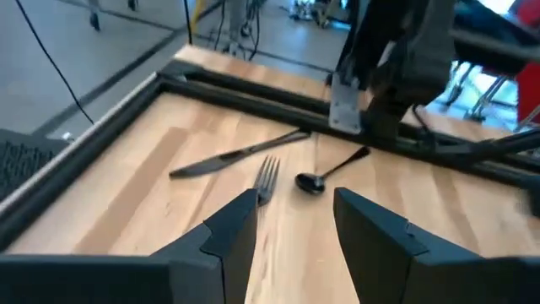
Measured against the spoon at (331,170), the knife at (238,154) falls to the left in the image.
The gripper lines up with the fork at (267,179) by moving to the left.
